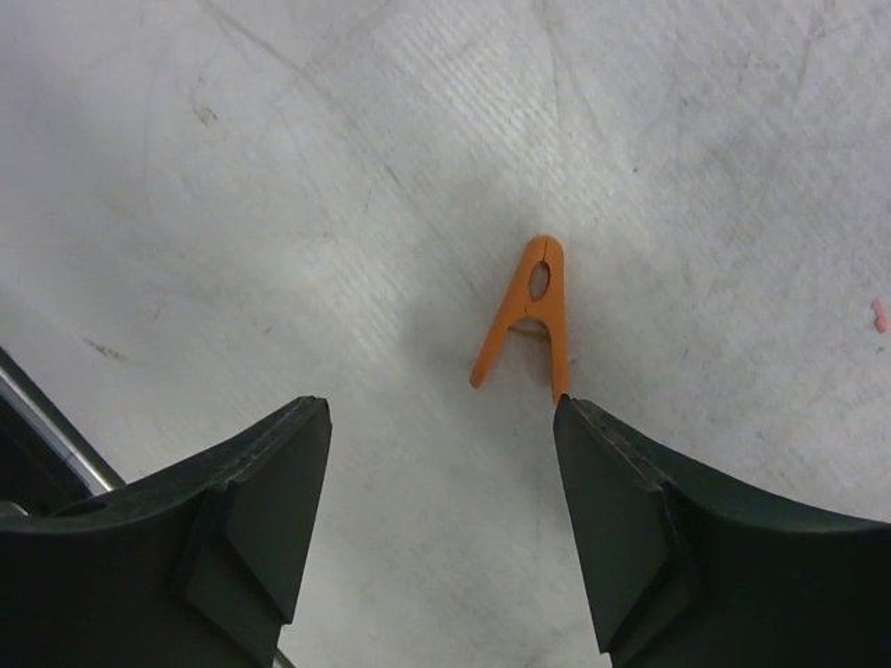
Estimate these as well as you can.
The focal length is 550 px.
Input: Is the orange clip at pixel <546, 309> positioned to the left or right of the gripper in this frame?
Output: right
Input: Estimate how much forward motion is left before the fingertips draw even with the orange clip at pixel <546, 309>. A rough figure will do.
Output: 4 cm
